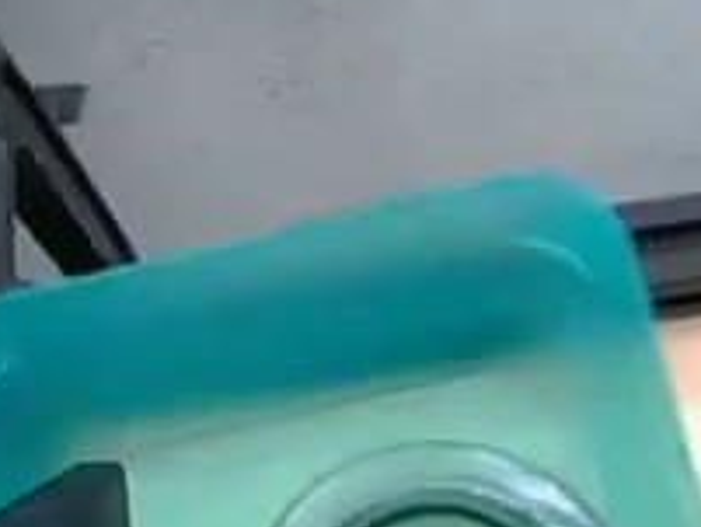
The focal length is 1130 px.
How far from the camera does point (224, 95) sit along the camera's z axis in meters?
1.329

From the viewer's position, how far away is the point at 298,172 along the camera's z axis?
4.146 feet

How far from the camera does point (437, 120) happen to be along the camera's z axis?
1.265 meters

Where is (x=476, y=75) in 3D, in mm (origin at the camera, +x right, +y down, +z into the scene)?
(140, -209, 1284)

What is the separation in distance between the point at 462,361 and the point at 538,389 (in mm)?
16

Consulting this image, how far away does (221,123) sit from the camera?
1.310m

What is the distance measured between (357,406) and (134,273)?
6.3 cm

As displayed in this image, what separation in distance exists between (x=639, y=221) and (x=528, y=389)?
0.042 meters

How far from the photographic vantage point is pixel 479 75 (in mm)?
1283

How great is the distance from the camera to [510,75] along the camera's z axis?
1.276 m

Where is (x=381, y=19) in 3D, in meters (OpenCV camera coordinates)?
(0.036, -0.284, 1.342)

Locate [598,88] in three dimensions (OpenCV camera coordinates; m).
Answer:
(0.269, -0.188, 1.249)

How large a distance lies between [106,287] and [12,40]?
1.314m

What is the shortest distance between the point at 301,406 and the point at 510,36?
3.669 feet

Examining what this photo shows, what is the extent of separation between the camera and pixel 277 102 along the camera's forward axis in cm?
131.1

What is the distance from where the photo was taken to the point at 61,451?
0.229 meters

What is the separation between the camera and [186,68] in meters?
1.356
